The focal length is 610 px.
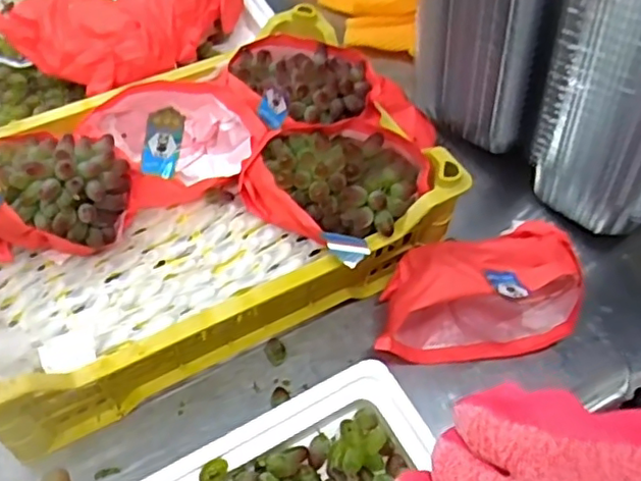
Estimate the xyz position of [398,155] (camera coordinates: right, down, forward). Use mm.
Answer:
(76, -83, 598)

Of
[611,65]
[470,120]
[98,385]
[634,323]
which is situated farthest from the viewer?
[470,120]

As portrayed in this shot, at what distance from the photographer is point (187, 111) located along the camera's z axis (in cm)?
65.6

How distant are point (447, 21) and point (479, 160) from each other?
6.84 inches

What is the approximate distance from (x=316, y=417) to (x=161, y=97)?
37.4 cm

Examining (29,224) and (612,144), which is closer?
(29,224)

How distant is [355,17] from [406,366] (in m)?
0.550

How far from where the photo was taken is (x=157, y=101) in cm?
65.4

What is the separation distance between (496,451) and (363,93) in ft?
1.690

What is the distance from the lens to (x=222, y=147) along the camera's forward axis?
65.8cm

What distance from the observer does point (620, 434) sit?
142mm

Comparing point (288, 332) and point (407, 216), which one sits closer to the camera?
point (407, 216)

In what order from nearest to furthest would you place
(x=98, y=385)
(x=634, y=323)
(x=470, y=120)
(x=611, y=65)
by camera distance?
(x=98, y=385)
(x=611, y=65)
(x=634, y=323)
(x=470, y=120)

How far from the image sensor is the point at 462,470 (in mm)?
160

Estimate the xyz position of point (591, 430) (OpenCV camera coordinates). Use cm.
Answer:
(6.2, 4.4, 14.4)

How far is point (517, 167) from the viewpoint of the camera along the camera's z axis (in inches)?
28.84

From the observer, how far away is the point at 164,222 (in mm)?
606

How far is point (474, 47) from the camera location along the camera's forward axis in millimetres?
668

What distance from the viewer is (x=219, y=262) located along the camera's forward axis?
1.914ft

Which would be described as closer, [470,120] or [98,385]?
[98,385]

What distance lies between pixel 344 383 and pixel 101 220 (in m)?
0.265

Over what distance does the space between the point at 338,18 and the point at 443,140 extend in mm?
258

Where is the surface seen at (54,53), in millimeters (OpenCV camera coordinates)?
(-296, -208, 660)
